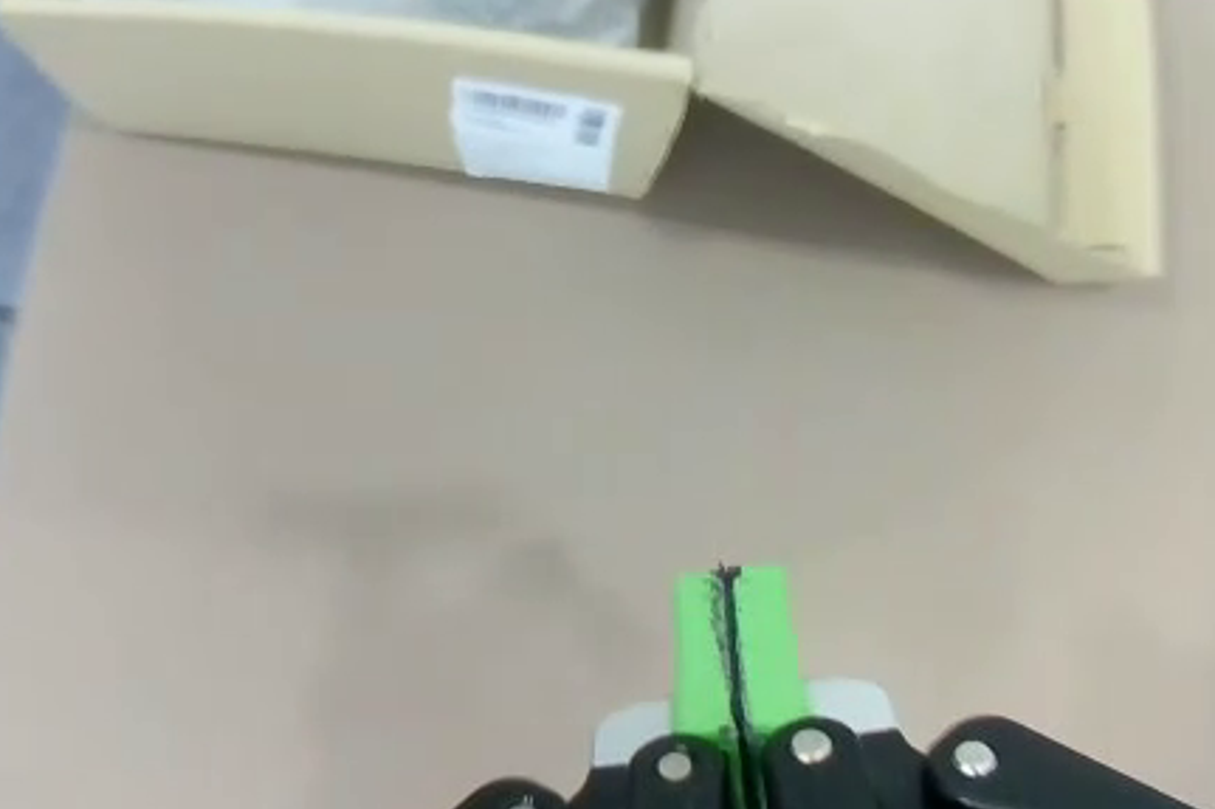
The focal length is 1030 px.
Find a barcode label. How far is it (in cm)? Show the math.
Location: (531, 136)
Edge pixels: (453, 125), (615, 144)
Size in the image = √((615 - 453)² + (144 - 125)²) = 163 px
Real size ≈ 5.2 cm
Depth = focal length · real size / size in the image = 1030 · 5.2 / 163 = 32.9 cm
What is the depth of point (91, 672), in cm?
34.8
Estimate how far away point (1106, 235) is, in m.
0.38
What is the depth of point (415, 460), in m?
0.37
